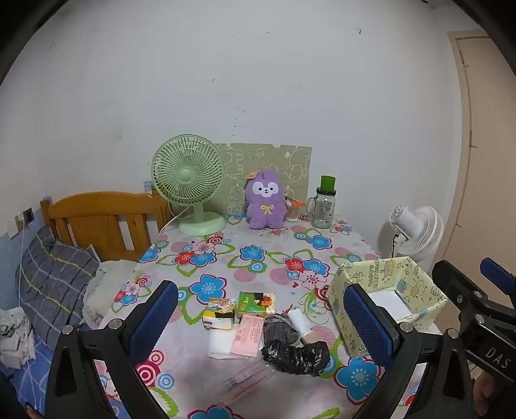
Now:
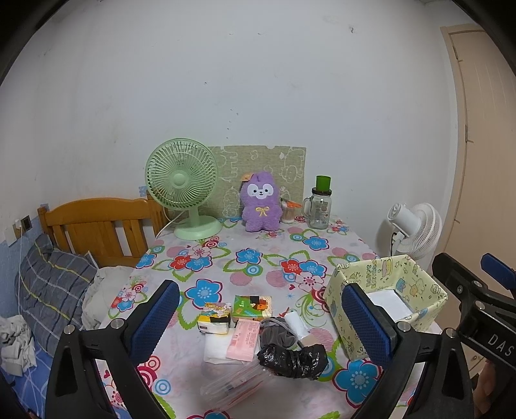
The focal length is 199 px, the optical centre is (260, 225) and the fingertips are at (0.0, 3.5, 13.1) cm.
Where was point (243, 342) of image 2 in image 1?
[247, 337]
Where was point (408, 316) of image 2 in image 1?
[408, 316]
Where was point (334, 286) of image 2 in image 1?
[337, 284]
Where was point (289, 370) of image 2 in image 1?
[292, 366]
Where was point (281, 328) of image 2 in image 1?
[285, 324]
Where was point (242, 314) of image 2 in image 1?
[246, 310]
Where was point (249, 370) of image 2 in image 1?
[253, 365]
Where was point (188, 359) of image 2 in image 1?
[191, 354]
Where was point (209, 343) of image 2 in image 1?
[214, 338]
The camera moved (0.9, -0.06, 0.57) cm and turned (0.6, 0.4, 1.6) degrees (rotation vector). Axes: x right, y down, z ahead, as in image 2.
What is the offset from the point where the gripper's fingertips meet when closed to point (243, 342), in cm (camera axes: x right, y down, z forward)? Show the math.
Same point in image 1: (247, 337)
Lens distortion: too large to triangulate
Depth ≈ 26.7 cm
Right of the camera ≈ -2.5 cm
Down from the camera ≈ 17.9 cm
Offset = (right, down, depth) - fingertips = (-2.5, 17.9, 26.7) - (0.0, 3.5, 13.1) = (-2.5, 14.4, 13.6) cm
Would the fingertips close on that exact spot? no
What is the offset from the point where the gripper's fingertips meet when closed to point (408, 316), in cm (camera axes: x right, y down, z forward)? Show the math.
Same point in image 1: (408, 316)
Lens distortion: too large to triangulate
Depth ≈ 20.9 cm
Right of the camera ≈ 21.8 cm
Down from the camera ≈ 13.4 cm
Offset = (right, down, depth) - fingertips = (21.8, 13.4, 20.9) - (0.0, 3.5, 13.1) = (21.8, 9.9, 7.8) cm
Would the fingertips close on that exact spot? no
